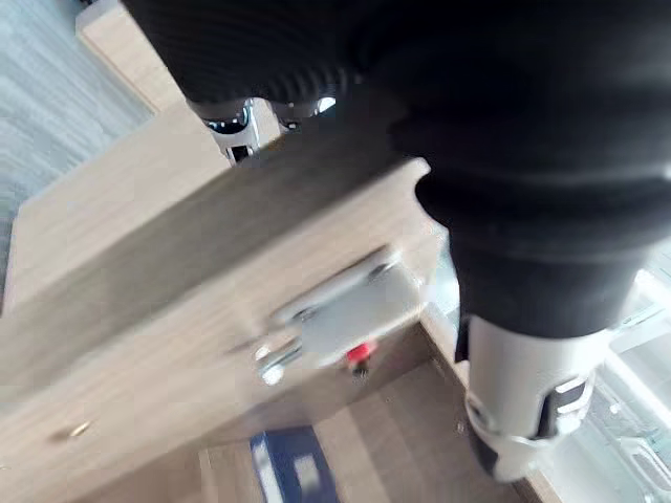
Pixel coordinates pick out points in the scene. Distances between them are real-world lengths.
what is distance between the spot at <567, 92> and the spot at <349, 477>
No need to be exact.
81 cm

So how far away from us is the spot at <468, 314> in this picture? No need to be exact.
7 cm

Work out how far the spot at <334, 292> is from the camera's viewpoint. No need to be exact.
16 cm

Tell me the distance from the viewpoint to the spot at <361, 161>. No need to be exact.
10 cm

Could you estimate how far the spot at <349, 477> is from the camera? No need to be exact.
69 cm

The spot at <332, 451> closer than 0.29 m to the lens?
No

